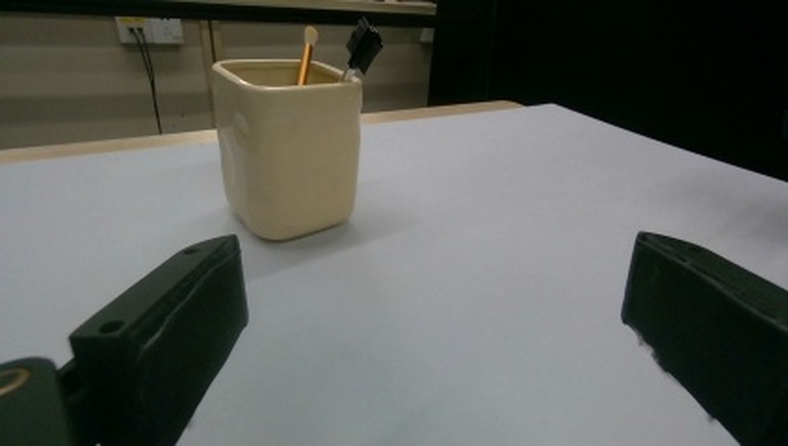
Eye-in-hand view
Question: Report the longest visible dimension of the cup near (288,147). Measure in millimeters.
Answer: ~137 millimeters

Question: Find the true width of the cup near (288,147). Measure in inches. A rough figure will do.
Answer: ~4 inches

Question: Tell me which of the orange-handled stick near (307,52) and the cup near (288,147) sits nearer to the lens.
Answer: the cup

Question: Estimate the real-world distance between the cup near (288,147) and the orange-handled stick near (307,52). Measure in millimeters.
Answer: ~99 millimeters

